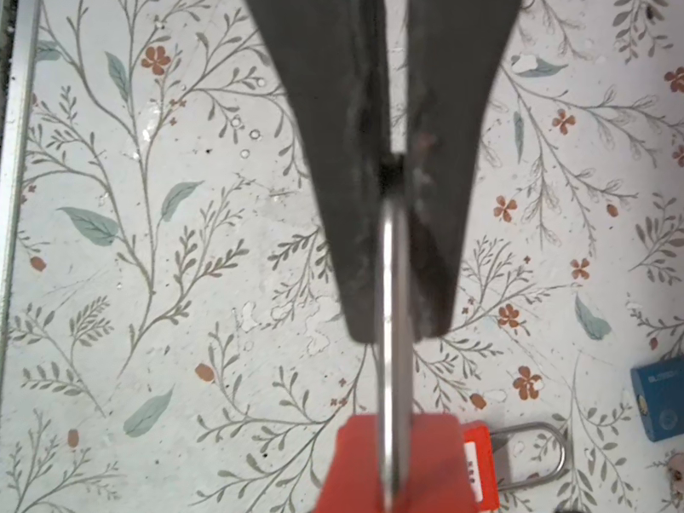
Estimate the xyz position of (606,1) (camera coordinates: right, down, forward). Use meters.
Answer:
(0.166, -0.150, 0.327)

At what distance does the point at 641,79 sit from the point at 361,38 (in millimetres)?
324

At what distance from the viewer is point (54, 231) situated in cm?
34.5

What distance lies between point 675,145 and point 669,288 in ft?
0.269

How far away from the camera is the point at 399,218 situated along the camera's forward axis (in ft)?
0.244

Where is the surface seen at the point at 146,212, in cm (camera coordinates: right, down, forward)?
(-10.3, -2.4, 34.1)

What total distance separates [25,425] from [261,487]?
123mm

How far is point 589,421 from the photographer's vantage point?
0.307 meters

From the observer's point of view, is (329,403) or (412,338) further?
(329,403)

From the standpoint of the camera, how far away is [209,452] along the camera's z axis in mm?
326

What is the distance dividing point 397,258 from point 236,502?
28.1cm

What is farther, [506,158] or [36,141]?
[36,141]

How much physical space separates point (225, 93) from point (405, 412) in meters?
0.298

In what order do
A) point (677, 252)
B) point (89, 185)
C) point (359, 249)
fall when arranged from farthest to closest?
point (89, 185) → point (677, 252) → point (359, 249)

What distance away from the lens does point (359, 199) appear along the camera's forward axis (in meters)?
0.074

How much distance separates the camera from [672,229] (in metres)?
0.311

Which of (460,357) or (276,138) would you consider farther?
(276,138)

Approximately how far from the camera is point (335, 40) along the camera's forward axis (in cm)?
6.4

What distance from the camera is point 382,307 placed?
0.076m

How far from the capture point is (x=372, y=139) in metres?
0.070

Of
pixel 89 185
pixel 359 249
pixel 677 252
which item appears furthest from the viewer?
pixel 89 185

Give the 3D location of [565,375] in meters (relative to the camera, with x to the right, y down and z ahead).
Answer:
(0.127, 0.063, 0.311)

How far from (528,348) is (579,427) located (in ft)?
0.162
